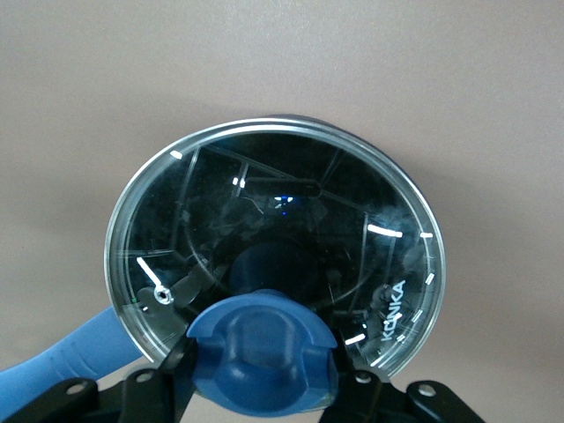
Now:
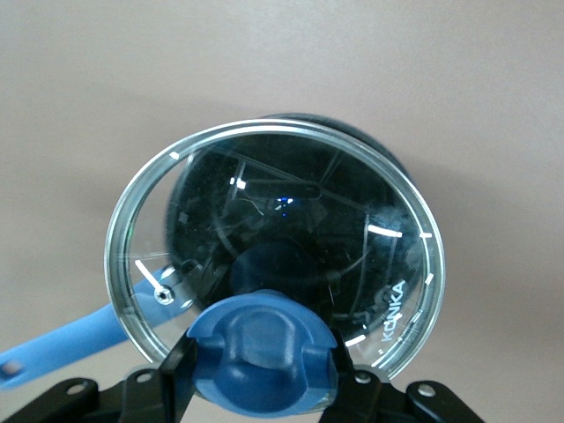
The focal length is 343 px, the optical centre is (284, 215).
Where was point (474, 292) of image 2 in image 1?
[490, 311]
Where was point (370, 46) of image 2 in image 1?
[377, 32]
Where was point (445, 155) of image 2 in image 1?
[461, 159]
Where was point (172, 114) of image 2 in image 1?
[147, 111]
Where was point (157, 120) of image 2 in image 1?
[130, 118]
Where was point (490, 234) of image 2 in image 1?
[510, 248]
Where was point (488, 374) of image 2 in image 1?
[503, 399]
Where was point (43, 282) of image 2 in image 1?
[7, 299]
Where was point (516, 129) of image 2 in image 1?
[545, 129]
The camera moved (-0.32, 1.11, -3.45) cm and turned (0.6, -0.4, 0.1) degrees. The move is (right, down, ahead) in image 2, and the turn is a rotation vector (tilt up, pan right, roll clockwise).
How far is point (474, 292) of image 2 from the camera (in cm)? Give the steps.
Same point in image 1: (490, 311)
Lens distortion: small
With the camera's turn undone = (490, 311) rotated by (-0.6, 0.4, -0.1) degrees = (494, 315)
Parallax in y = 315 - 292 = 23 px
Pixels from centre = 315 - 215 = 100 px
Depth = (focal length × move down - pixels from centre × move ahead) / parallax = (343 × 1.11 - 100 × (-3.45)) / 23 = (380.73 - (-345)) / 23 = 725.73 / 23 = 31.6 cm
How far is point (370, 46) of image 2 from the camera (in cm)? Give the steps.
Same point in image 1: (377, 32)
Lens distortion: small
With the camera's turn undone = (377, 32) rotated by (-0.6, 0.4, -0.1) degrees = (379, 36)
Parallax in y = 36 - 46 = -10 px
Pixels from centre = 36 - 215 = -179 px
Depth = (focal length × move down - pixels from centre × move ahead) / parallax = (343 × 1.11 - (-179) × (-3.45)) / (-10) = (380.73 - 617.55) / (-10) = -236.82 / (-10) = 23.7 cm
